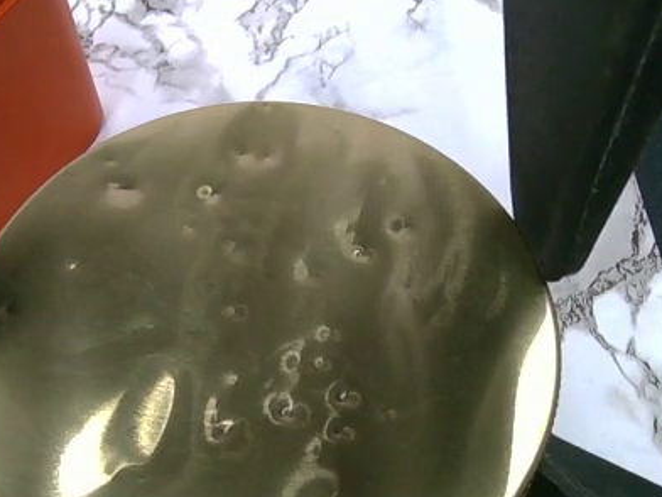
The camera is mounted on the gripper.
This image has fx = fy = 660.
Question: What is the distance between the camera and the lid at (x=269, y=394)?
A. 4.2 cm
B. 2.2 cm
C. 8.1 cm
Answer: C.

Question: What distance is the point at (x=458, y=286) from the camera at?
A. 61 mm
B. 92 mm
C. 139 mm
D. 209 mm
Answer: B.

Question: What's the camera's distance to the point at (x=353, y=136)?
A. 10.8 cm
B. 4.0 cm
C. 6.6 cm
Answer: A.

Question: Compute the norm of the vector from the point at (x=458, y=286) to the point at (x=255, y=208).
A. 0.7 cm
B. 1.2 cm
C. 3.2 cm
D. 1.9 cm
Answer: C.

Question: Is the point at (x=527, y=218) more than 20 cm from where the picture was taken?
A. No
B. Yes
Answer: A.

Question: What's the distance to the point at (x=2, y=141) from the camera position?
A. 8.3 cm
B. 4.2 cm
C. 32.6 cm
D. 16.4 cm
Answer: D.

